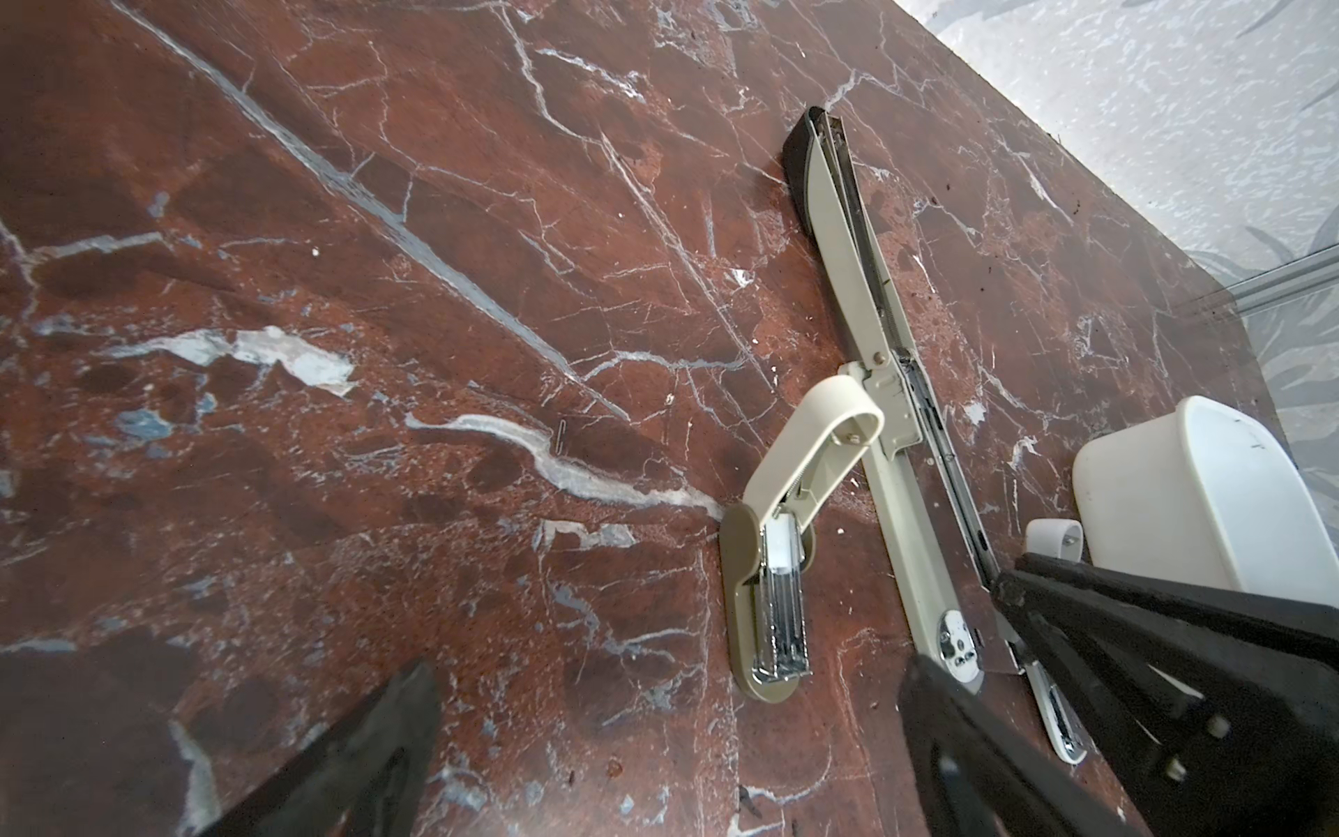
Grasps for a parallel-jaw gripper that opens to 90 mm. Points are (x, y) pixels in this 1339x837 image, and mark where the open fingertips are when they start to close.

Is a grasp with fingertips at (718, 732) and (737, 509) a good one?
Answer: No

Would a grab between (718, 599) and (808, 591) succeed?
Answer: Yes

